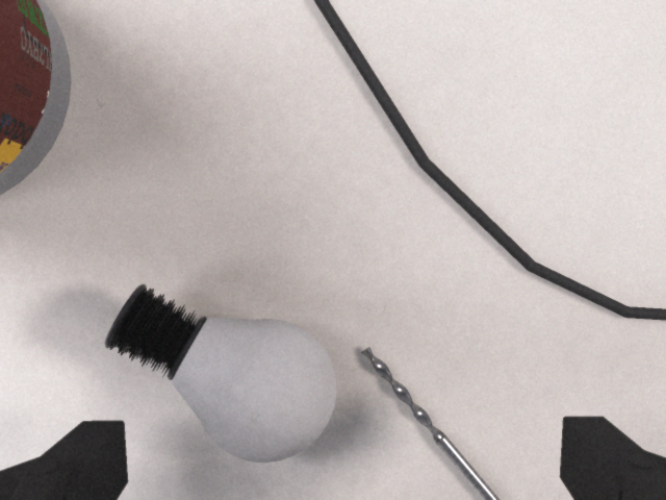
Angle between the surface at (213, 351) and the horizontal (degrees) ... 32°
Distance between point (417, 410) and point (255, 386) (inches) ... 2.1 in
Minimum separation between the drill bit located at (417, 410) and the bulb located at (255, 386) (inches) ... 0.5 in
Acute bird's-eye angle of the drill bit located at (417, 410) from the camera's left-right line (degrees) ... 50°
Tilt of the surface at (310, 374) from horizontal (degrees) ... 43°
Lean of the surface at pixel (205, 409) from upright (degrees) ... 42°
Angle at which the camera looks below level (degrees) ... 84°
